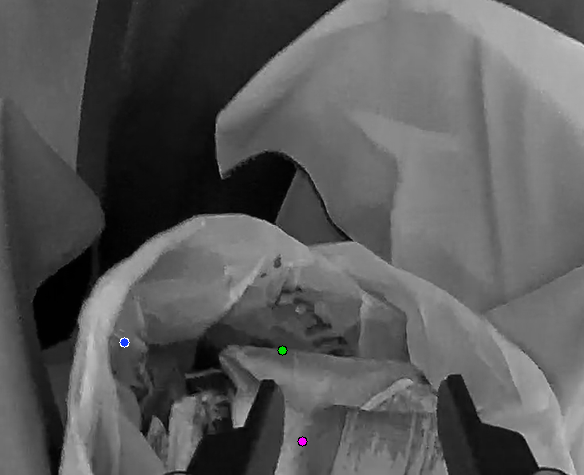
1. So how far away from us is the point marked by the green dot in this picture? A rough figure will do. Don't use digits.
two hundred fifty-five millimetres
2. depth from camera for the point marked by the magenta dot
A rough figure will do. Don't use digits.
two hundred twenty-nine millimetres
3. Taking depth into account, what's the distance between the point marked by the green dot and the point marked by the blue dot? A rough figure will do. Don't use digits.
eighty-eight millimetres
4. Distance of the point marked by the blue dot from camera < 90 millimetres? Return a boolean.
false
